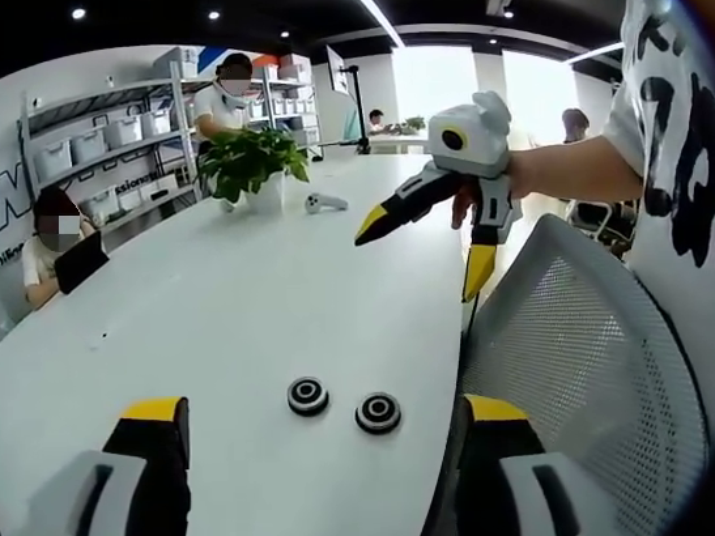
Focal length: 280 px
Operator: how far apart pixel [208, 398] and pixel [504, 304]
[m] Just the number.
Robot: 0.375
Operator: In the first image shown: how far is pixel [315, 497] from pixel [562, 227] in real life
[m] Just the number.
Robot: 0.350
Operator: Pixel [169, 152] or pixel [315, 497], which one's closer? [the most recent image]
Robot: pixel [315, 497]
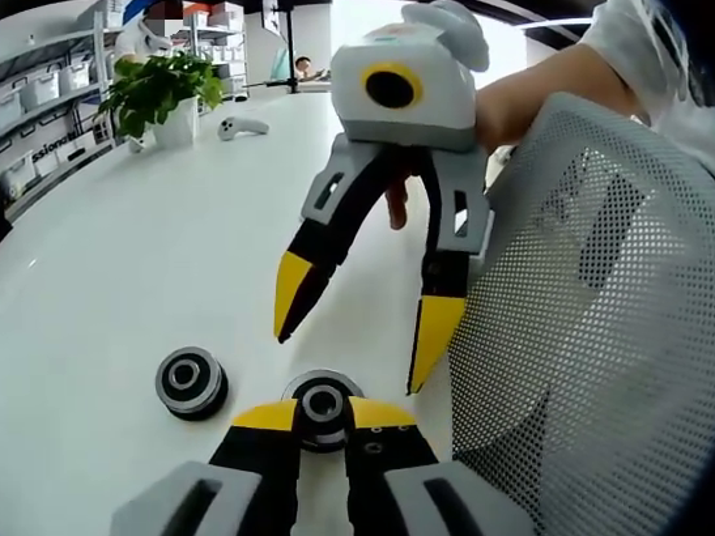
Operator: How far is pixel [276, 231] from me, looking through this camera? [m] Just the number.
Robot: 0.264
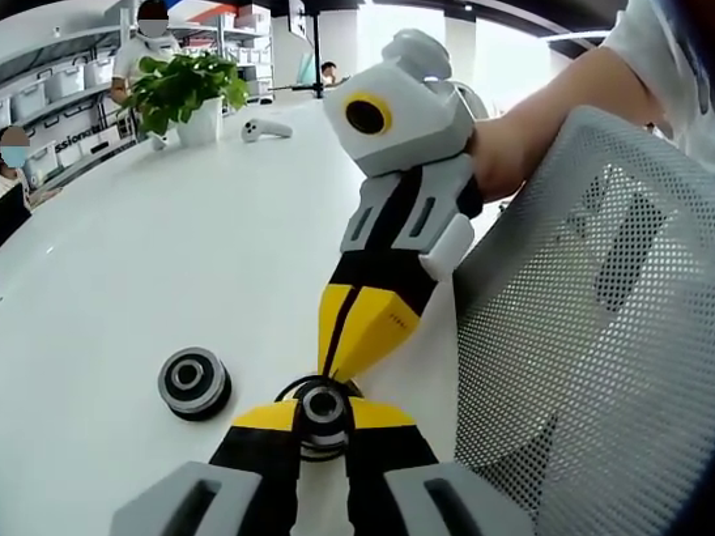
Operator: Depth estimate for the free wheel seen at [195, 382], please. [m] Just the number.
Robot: 0.120
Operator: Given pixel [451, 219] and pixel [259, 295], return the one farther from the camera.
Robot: pixel [259, 295]
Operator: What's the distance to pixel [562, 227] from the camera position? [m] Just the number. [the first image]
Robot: 0.229
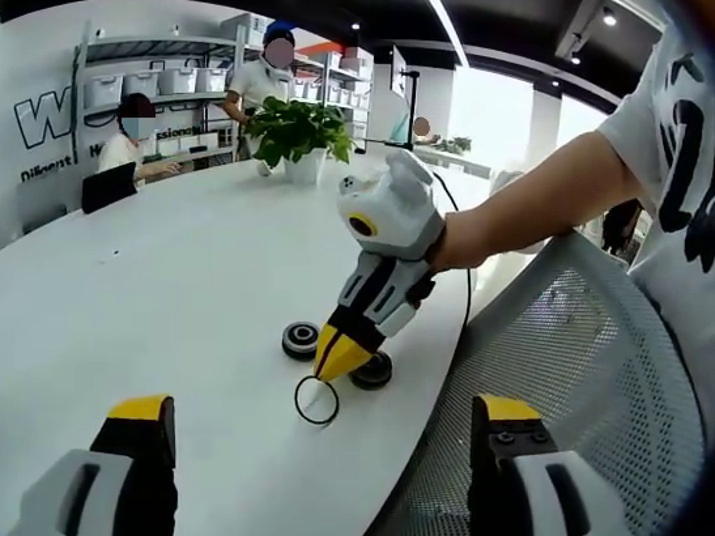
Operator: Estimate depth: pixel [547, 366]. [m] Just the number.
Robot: 0.188
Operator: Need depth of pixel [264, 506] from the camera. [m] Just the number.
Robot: 0.136
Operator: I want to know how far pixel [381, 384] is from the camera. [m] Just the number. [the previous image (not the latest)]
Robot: 0.152
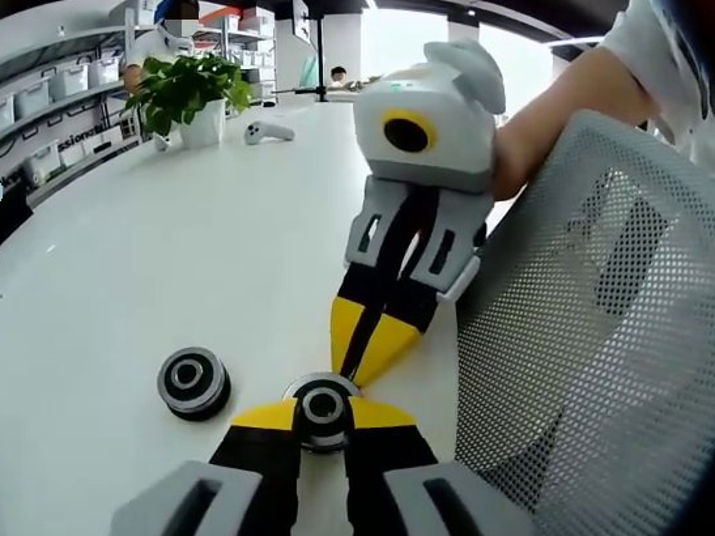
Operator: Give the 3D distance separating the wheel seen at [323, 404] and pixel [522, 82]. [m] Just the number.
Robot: 5.517
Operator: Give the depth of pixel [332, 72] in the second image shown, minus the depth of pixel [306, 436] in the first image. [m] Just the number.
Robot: -0.123
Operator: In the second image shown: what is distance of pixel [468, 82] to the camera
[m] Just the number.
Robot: 0.106
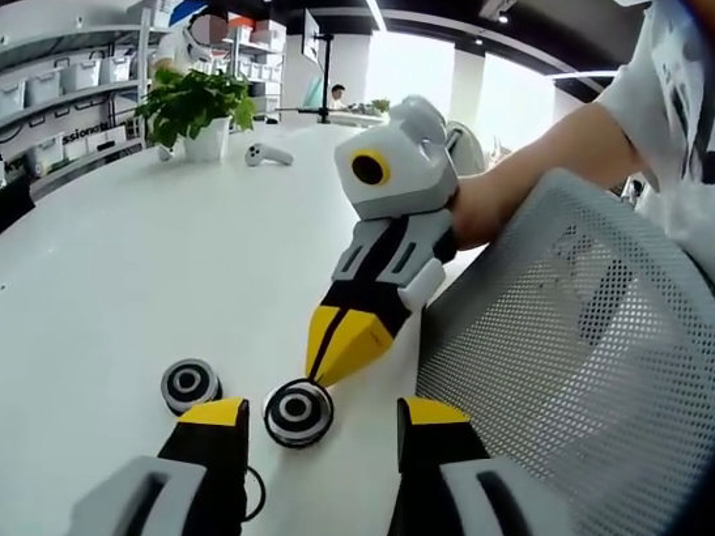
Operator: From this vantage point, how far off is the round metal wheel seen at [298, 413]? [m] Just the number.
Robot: 0.148
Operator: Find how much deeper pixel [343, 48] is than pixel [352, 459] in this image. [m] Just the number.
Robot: 3.927
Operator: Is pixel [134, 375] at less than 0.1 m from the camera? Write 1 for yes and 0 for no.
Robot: 0
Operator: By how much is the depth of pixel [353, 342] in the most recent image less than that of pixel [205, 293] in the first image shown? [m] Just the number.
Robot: 0.333
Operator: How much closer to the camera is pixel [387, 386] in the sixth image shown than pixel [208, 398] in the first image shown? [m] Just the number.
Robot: 0.077
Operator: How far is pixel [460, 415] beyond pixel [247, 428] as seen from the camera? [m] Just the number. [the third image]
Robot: 0.073
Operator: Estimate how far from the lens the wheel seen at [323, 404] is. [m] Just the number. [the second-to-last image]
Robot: 0.127
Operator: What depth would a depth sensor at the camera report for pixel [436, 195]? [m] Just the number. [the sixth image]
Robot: 0.172
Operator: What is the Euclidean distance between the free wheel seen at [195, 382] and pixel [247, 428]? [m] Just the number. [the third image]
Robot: 0.064
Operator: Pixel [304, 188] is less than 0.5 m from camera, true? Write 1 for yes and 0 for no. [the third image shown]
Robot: 1
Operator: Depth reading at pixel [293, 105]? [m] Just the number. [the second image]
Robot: 1.030
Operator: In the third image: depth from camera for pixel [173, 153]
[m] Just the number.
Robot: 0.592
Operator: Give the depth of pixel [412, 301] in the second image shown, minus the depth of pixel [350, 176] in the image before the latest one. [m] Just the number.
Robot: -0.212
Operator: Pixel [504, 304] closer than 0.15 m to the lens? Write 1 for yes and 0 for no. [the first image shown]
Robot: 0
